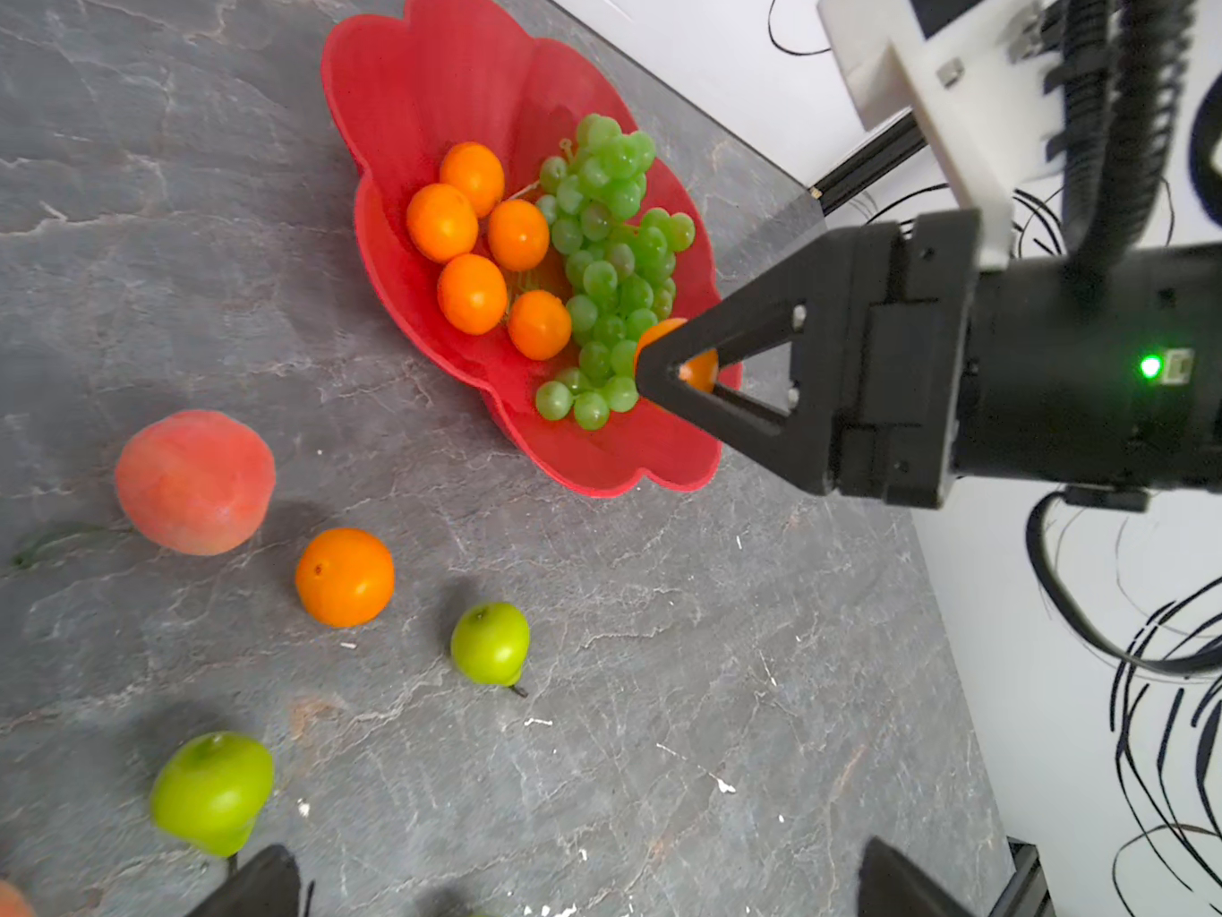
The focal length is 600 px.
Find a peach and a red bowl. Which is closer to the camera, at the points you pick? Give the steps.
Peach: pixel (196, 468), depth ~ 17.2 cm
Red bowl: pixel (440, 77), depth ~ 29.4 cm
Depths: 17.2 < 29.4
Answer: peach
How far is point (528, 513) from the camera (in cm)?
30.1
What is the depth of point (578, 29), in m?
0.454
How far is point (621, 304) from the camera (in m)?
0.345
